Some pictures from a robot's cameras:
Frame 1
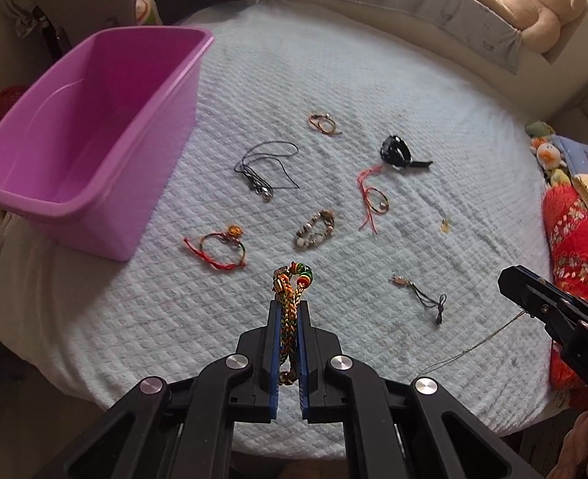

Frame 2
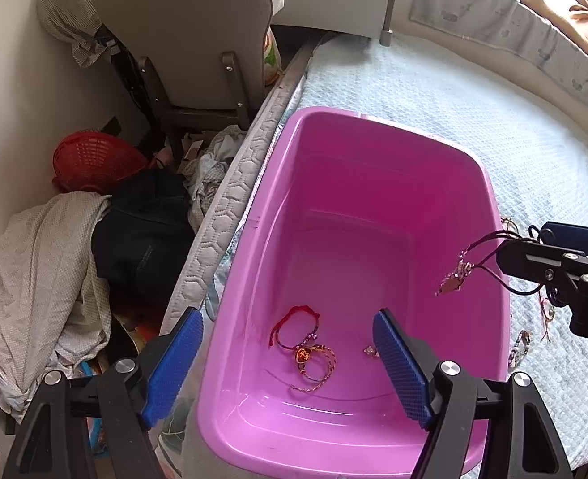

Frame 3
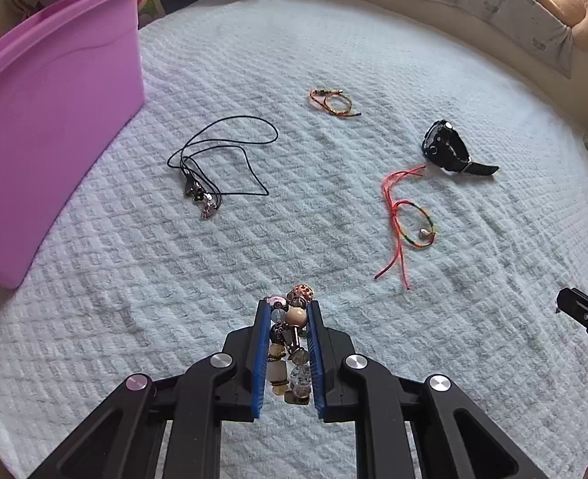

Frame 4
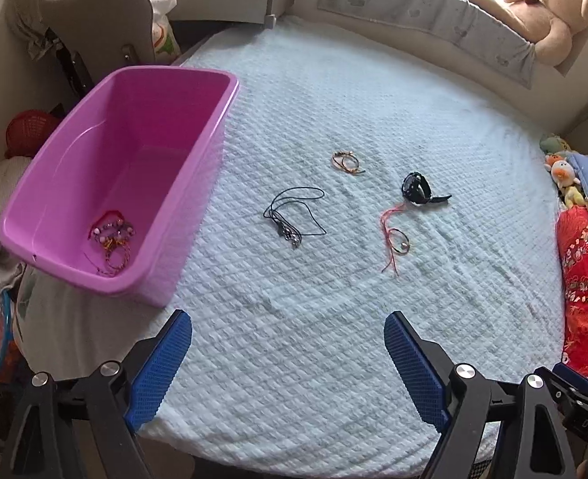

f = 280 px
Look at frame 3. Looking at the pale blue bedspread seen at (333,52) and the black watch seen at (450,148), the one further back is the pale blue bedspread.
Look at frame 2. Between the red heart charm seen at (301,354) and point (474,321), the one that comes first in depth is point (474,321).
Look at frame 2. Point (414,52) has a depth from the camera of 77.1 cm.
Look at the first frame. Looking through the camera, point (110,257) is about 31.2 cm away.
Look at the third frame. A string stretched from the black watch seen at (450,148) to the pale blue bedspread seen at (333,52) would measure 30.2 cm.
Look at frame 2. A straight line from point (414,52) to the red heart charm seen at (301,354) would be 104.2 cm long.
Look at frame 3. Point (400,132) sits 31.8 cm from the camera.
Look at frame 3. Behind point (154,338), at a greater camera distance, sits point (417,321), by 3.1 cm.
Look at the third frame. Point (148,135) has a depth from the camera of 27.5 cm.
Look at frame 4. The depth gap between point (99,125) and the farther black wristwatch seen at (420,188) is 17.5 cm.
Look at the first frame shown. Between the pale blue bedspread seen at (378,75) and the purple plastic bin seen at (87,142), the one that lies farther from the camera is the pale blue bedspread.
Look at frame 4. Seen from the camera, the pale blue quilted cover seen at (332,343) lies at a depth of 38.7 cm.
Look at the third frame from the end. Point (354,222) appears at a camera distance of 43.8 cm.
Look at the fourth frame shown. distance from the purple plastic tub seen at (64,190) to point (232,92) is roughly 30.1 cm
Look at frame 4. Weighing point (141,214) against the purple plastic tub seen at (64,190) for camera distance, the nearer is the purple plastic tub seen at (64,190).
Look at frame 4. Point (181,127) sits 45.3 cm from the camera.
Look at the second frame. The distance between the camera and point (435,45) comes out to 81.9 cm.
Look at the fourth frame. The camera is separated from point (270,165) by 52.1 cm.
